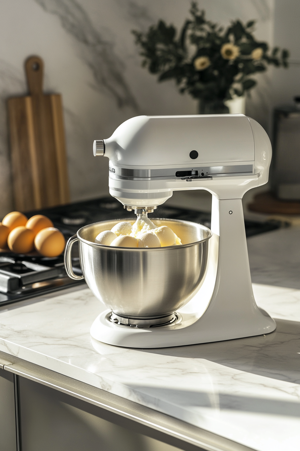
If I'm looking through this camera, how far away is the mixer base located at [180, 330]? Use a full sentence. The z-distance from the camera to the mixer base located at [180, 330] is 1.22 metres.
what's the gap in depth from the stainless steel mixing bowl located at [143, 271] to the brown egg located at [49, 242]
Use a full sentence. Seen from the camera, the brown egg located at [49, 242] lies further off than the stainless steel mixing bowl located at [143, 271] by about 0.41 metres.
How far from the camera would you say the mixer head located at [184, 158] is? Use a full sentence. The image puts the mixer head located at [184, 158] at a depth of 1.19 metres.
The stainless steel mixing bowl located at [143, 271] and the mixer head located at [184, 158]: distance? Use a full sentence. The stainless steel mixing bowl located at [143, 271] and the mixer head located at [184, 158] sit about 0.18 metres from each other.
Camera distance of pixel [175, 128]? Use a full sentence. Relative to the camera, pixel [175, 128] sits at a depth of 1.19 metres.
Estimate how far from the lens the stand mixer located at [186, 168] is. Use a full sentence. The estimated depth of the stand mixer located at [186, 168] from the camera is 1.20 metres.
Calculate the distance from the mixer base located at [180, 330] to the brown egg located at [49, 242]. Use a full sentence. The distance of the mixer base located at [180, 330] from the brown egg located at [49, 242] is about 0.45 metres.
